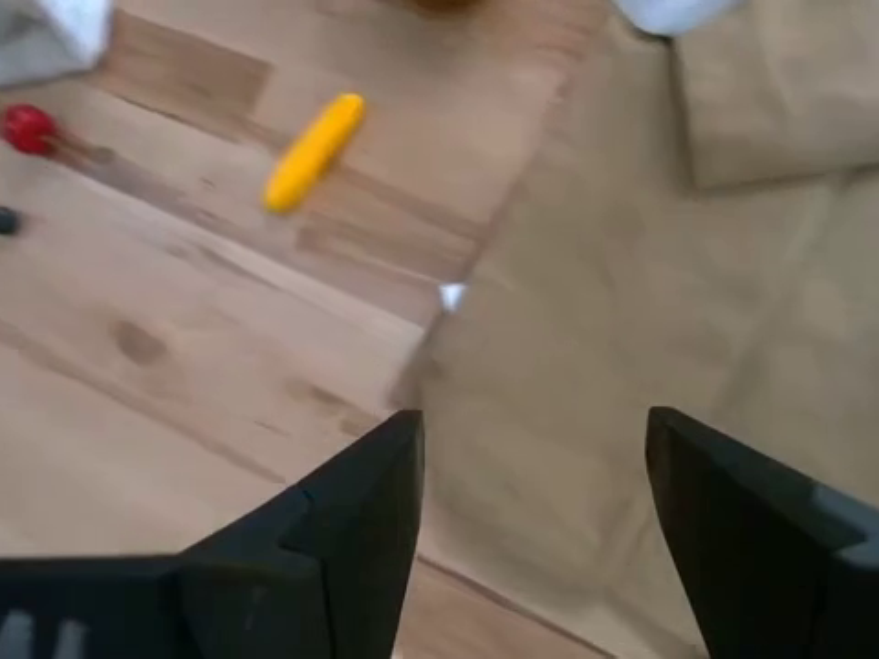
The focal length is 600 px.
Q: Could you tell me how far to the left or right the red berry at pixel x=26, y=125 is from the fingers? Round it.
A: left by 0.24 m
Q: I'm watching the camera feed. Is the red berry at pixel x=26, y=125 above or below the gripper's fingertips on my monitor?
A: above
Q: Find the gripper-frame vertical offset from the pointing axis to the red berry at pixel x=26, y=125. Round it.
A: up by 0.05 m
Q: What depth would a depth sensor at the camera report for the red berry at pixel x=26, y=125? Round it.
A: 0.30 m
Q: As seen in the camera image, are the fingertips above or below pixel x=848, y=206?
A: below
